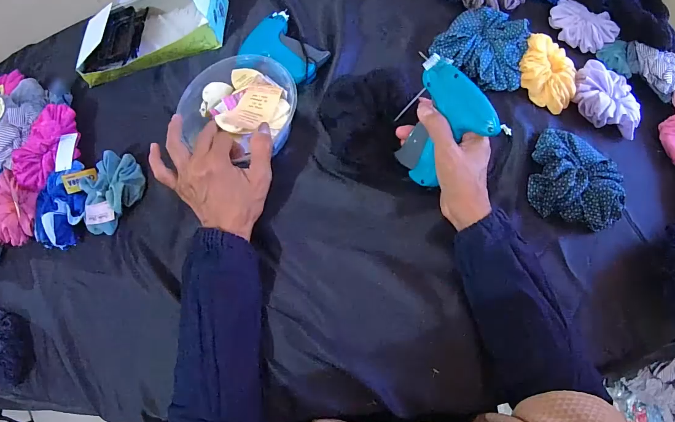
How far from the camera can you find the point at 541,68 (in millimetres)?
427

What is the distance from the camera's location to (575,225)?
15.45 inches

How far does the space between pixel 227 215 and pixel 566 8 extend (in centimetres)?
60.4

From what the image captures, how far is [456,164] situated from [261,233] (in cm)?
22.6

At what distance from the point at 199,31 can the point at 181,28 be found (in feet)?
0.242

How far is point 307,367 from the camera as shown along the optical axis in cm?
37.4

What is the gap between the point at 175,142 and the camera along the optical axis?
0.375 meters

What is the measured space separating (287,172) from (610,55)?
53.3cm

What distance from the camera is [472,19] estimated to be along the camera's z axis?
0.463 meters

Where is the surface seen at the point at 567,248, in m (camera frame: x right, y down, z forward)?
(0.275, 0.043, 0.391)

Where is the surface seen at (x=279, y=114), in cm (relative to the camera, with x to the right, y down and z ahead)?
(-7.1, -11.5, 43.9)

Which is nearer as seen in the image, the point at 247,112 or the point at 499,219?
the point at 499,219

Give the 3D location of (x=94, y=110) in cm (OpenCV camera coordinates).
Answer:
(-39.6, -16.4, 50.4)

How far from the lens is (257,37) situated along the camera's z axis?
0.489m

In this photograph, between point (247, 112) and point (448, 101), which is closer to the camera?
point (448, 101)

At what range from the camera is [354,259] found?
40.7 cm

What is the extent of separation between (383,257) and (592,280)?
259 mm

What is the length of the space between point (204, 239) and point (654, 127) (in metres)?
0.711

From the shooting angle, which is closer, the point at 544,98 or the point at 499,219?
the point at 499,219

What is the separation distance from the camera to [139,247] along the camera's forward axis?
430 millimetres

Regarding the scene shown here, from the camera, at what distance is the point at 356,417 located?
361mm
